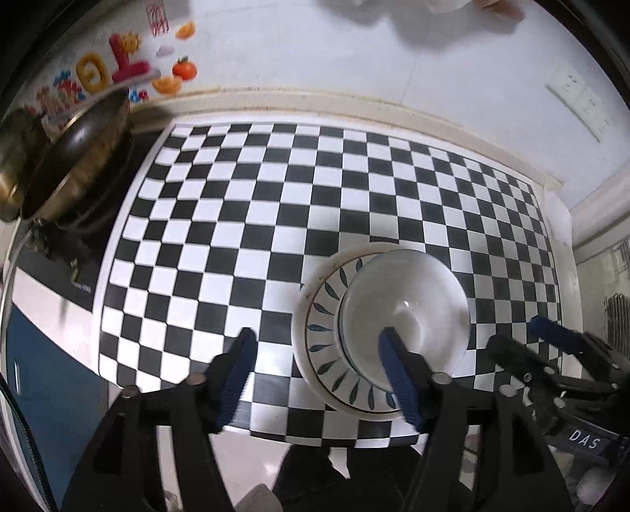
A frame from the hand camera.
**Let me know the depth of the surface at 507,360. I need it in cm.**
9.5 cm

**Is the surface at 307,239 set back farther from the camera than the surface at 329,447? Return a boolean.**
true

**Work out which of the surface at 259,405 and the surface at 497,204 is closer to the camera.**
the surface at 259,405

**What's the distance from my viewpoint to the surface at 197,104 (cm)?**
38.1 cm

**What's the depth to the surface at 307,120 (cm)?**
39.2 cm

